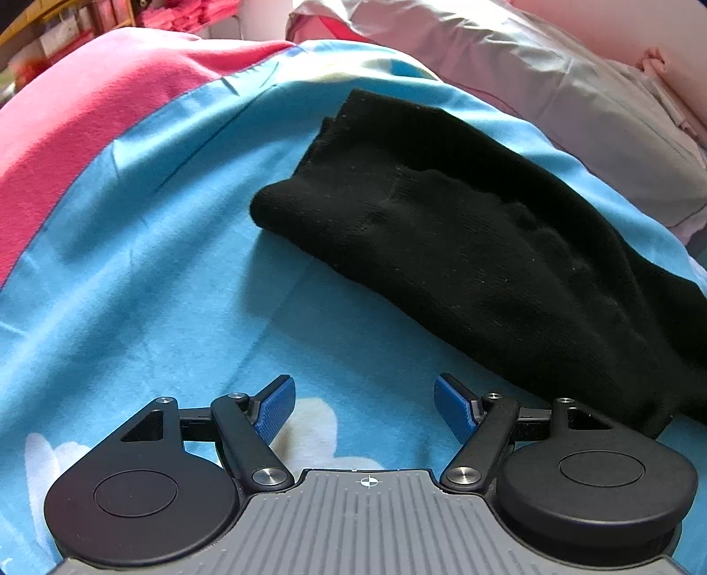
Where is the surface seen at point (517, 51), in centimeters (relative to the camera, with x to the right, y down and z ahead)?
(31.4, -51.1, 48.0)

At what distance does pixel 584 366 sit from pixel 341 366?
0.430ft

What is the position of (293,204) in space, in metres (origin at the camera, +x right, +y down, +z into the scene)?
(-0.040, -0.052, 0.173)

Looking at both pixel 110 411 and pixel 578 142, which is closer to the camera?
pixel 110 411

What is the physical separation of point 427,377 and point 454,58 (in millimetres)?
676

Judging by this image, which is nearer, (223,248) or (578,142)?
(223,248)

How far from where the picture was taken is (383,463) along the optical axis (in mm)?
155

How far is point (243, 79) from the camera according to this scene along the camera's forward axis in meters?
0.241

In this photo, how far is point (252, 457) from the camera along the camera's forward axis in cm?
6.8

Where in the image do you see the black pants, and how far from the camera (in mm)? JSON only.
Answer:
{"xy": [465, 248], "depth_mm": 174}

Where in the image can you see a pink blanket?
(88, 111)

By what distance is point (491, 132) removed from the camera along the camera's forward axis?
0.250 m

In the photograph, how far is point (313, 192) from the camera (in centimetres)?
18.1

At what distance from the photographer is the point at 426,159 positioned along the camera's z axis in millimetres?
203

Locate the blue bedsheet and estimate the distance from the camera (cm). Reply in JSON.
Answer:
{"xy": [154, 264], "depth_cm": 17.2}

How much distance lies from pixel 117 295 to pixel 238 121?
0.492 ft

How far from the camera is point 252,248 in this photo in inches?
7.81

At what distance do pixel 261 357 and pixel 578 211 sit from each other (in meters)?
0.225

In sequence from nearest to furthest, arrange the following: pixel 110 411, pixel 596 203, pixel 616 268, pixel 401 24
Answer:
pixel 110 411
pixel 616 268
pixel 596 203
pixel 401 24

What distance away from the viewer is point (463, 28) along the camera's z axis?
0.483 metres
